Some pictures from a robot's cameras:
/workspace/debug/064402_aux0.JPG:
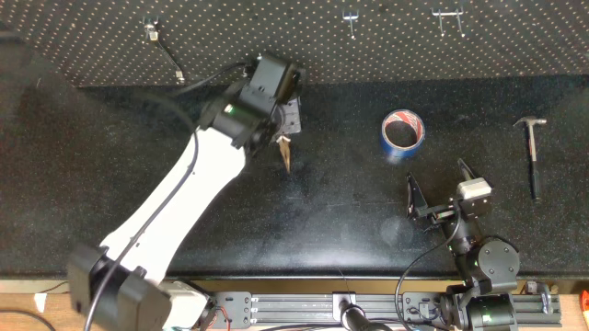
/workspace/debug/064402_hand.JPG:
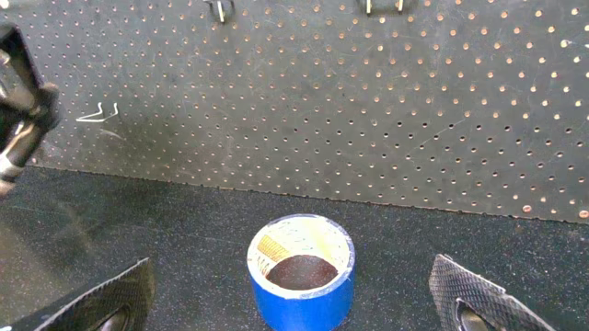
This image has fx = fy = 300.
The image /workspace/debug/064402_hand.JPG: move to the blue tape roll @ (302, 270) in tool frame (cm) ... 1 right, 15 down and 14 forward
